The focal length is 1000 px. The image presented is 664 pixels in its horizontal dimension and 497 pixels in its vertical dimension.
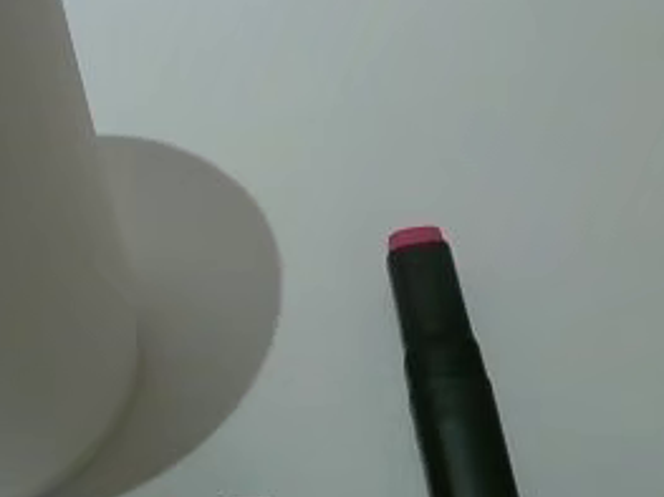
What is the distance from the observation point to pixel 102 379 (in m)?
0.192

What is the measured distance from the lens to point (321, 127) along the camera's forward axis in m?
0.245

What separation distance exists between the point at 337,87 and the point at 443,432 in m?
0.102

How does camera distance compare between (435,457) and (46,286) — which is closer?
(46,286)

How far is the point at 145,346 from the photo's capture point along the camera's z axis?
219 mm

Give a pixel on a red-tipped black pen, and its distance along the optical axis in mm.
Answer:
(458, 379), 188 mm

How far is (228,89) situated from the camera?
254 mm

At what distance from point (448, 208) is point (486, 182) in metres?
0.011

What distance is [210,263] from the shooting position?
0.749 ft

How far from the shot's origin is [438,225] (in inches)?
8.93

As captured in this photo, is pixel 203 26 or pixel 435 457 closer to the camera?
pixel 435 457

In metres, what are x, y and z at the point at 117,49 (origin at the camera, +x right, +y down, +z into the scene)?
(-0.055, -0.052, 0.266)

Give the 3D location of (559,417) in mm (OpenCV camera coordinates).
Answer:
(47, 35, 204)

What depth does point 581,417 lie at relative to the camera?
0.667 feet

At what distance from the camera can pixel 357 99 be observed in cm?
24.8

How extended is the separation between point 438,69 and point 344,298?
0.068 meters

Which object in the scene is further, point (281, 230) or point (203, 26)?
point (203, 26)

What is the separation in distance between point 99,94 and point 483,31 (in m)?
0.099
